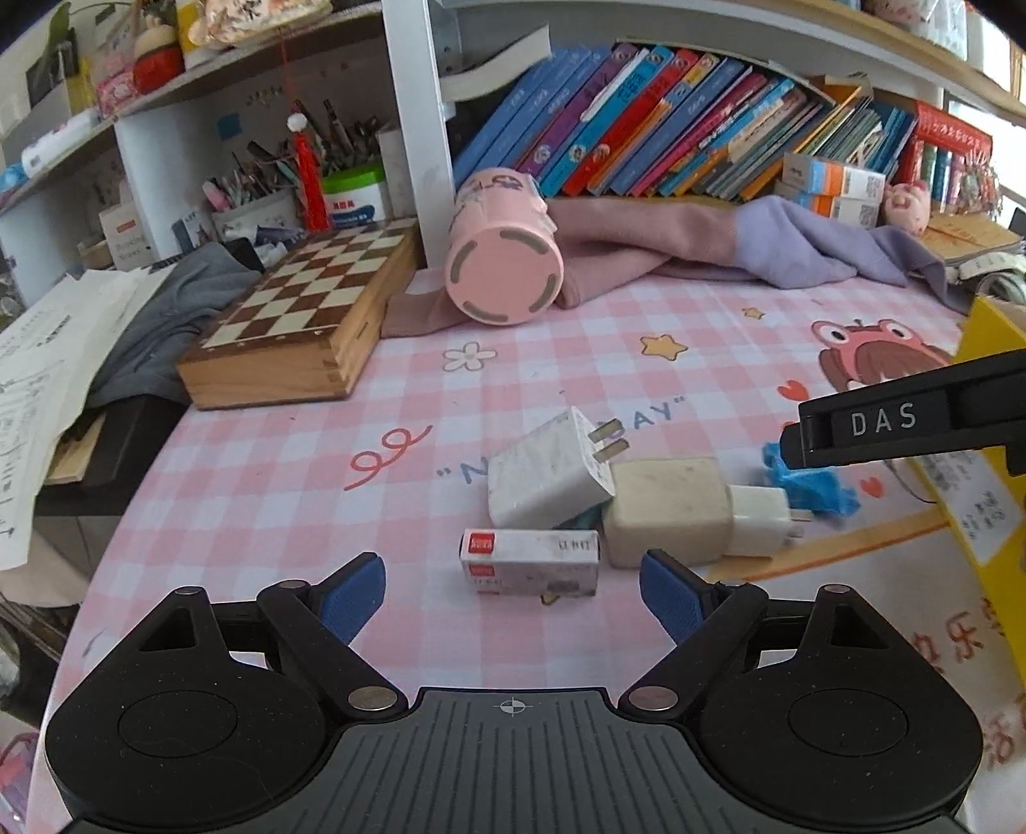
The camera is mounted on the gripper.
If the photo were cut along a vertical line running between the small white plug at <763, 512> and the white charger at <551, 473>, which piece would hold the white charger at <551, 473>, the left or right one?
Left
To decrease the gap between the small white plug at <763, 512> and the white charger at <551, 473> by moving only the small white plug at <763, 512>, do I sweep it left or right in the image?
Left
